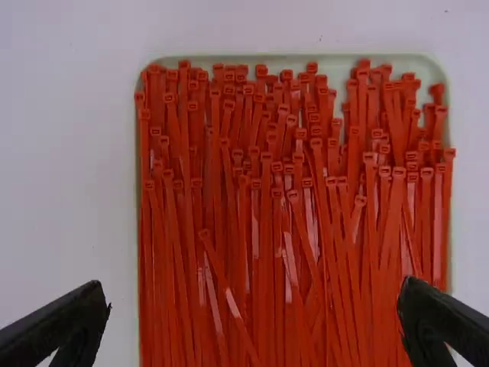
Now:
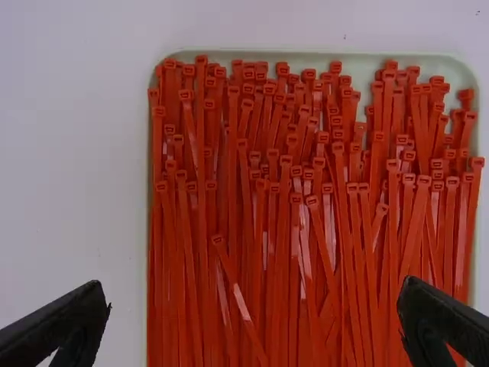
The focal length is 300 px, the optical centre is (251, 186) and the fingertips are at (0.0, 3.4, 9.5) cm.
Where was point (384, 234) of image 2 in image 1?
[364, 224]
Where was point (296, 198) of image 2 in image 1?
[277, 192]
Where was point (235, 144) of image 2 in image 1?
[218, 143]
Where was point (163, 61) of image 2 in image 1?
[148, 67]
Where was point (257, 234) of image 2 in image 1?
[242, 227]
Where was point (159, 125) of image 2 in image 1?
[145, 127]
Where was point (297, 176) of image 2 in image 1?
[278, 171]
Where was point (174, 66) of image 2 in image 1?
[158, 71]
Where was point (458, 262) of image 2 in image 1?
[436, 252]
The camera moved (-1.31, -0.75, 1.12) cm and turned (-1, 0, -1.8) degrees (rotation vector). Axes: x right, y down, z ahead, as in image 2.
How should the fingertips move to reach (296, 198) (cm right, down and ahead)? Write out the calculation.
Match in image 1: (277, 192)
Lens distortion: small
Without the rotation = (277, 192) rotated by (1, 0, 1.8) degrees = (277, 188)
Disparity in x = 277 - 296 = -19 px
Pixels from centre = 277 - 251 = 26 px
Depth = (focal length * move right - pixels from centre * move ahead) / disparity = (300 * (-1.31) - 26 * 1.12) / (-19) = (-393 - 29.12) / (-19) = -422.12 / (-19) = 22.2 cm
Right of the camera = (x - centre x) * depth / focal length = (296 - 251) * 22.2 / 300 = 3.3 cm
Down from the camera = (y - centre y) * depth / focal length = (198 - 186) * 22.2 / 300 = 0.9 cm
Offset = (right, down, depth) - fingertips = (3.3, 0.9, 22.2) - (0.0, 3.4, 9.5) = (3.3, -2.5, 12.7) cm
If I closed now, would that point be between the fingertips? no
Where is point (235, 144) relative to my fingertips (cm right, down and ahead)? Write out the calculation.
Match in image 1: (218, 143)
Lens distortion: small
Without the rotation = (218, 143) rotated by (1, 0, 1.8) degrees = (219, 137)
Disparity in x = 219 - 235 = -16 px
Pixels from centre = 219 - 251 = -32 px
Depth = (focal length * move right - pixels from centre * move ahead) / disparity = (300 * (-1.31) - (-32) * 1.12) / (-16) = (-393 - (-35.84)) / (-16) = -357.16 / (-16) = 22.3 cm
Right of the camera = (x - centre x) * depth / focal length = (235 - 251) * 22.3 / 300 = -1.2 cm
Down from the camera = (y - centre y) * depth / focal length = (144 - 186) * 22.3 / 300 = -3.1 cm
Offset = (right, down, depth) - fingertips = (-1.2, -3.1, 22.3) - (0.0, 3.4, 9.5) = (-1.2, -6.5, 12.8) cm
If I closed now, would that point be between the fingertips? no
